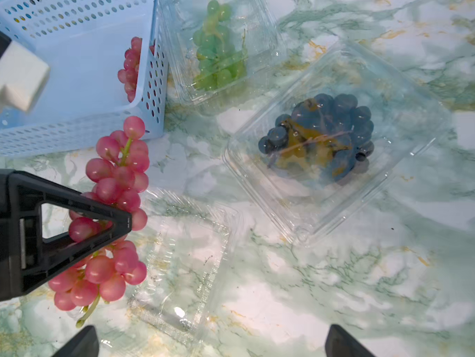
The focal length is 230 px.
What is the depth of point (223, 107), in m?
0.331
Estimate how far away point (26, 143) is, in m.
0.358
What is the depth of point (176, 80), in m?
0.359
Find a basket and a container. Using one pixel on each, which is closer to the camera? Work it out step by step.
Basket: at (79, 34), depth: about 45.3 cm
Container: at (312, 181), depth: about 27.5 cm
Compare the depths: 27.5 < 45.3
Closer to the camera: container
